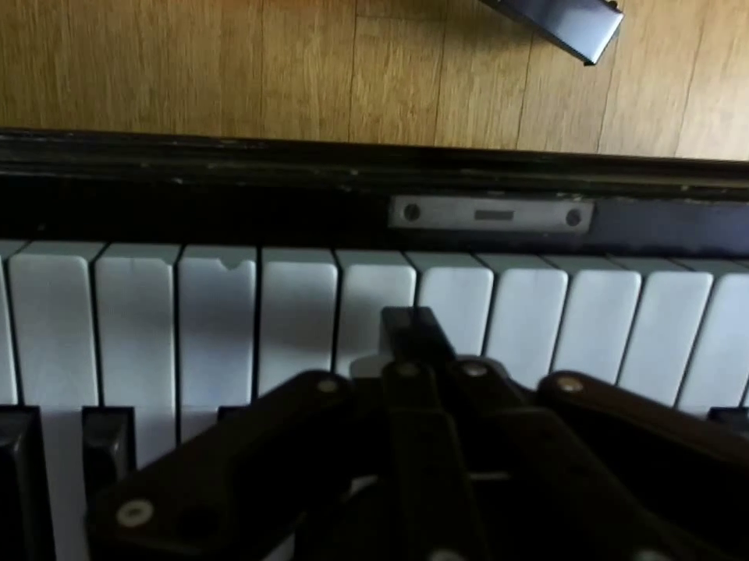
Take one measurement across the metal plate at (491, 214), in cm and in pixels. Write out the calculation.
Real size ≈ 6.8 cm
Opposite edges: (390, 211), (592, 217)
Apparent size = sqrt((592 - 390)^2 + (217 - 211)^2) = 202 px
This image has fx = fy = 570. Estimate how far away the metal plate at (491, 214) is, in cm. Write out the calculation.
Depth = focal length * real size / apparent size = 570 * 6.8 / 202 = 19.2 cm
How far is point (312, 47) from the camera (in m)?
0.851
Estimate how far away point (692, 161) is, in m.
0.232
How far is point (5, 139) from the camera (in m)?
0.204
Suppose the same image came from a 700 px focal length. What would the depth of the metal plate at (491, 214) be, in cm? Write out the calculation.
Depth = focal length * real size / apparent size = 700 * 6.8 / 202 = 23.6 cm
